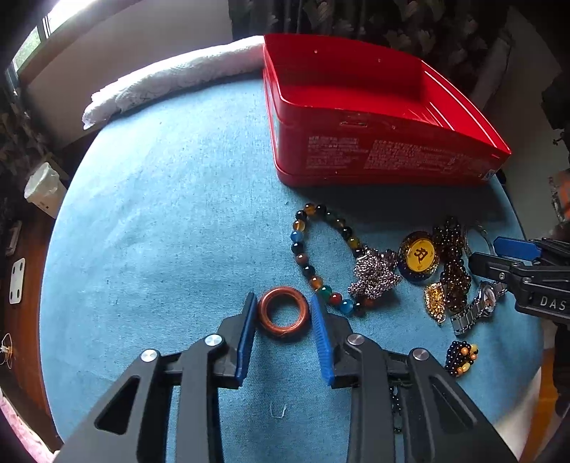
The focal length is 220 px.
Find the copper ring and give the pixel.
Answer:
(283, 312)

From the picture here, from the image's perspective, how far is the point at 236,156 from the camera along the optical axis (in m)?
0.173

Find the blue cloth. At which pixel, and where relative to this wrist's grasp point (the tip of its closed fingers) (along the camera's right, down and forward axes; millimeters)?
[171,213], offset (-86, -57, 18)

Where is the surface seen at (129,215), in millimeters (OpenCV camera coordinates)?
(-129, -23, 148)

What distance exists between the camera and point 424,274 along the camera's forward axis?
130mm

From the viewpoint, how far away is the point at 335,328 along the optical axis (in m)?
0.088

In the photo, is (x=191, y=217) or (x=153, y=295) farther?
(x=191, y=217)

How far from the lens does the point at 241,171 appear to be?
0.166m

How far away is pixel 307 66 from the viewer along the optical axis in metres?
0.239

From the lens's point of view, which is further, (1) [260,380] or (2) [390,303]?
(2) [390,303]

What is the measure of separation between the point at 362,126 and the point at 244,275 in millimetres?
115

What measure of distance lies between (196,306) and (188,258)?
0.108ft

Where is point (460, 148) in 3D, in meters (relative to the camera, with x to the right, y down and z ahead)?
(0.143, -0.076, 0.122)

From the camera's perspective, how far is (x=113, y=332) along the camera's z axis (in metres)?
0.109

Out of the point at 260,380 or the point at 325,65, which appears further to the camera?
the point at 325,65

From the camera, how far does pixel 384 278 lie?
119 mm

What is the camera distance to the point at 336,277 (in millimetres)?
134

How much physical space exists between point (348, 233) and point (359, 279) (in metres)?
0.032

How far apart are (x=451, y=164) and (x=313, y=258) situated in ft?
0.485
